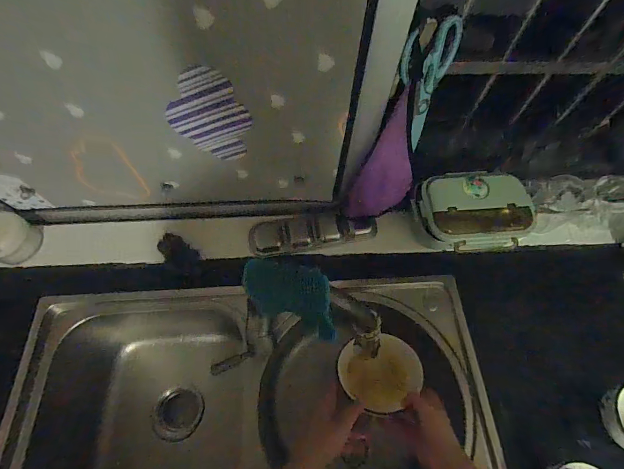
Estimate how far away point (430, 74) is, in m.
0.442
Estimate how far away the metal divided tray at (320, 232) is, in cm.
67.3
